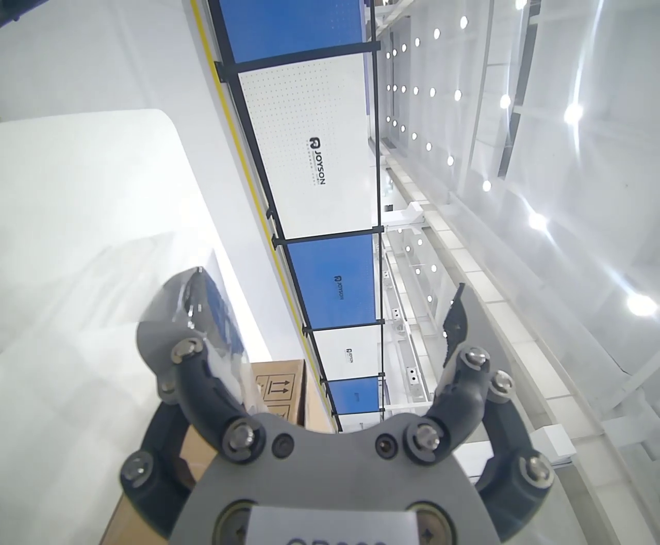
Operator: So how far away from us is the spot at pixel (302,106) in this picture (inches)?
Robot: Its depth is about 73.3 inches.
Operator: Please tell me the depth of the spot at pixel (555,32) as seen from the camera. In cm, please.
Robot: I'd estimate 519.9 centimetres.
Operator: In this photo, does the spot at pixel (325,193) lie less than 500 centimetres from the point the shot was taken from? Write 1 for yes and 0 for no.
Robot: 1
